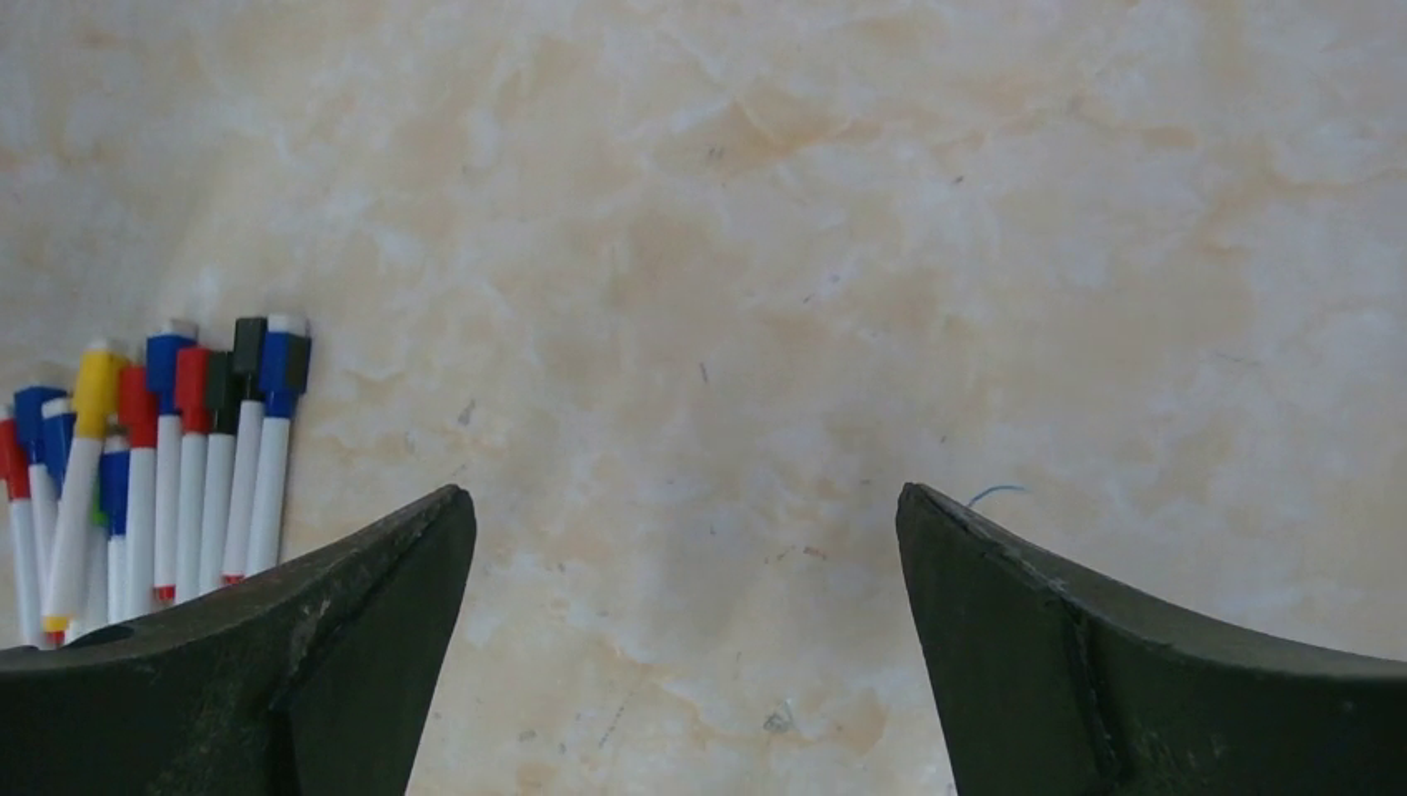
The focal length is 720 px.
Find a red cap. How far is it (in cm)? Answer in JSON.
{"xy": [193, 357], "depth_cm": 28.2}
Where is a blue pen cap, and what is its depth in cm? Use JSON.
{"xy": [286, 357], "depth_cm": 27.4}
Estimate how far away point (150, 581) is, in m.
0.275
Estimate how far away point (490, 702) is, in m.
0.250
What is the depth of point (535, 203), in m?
0.277
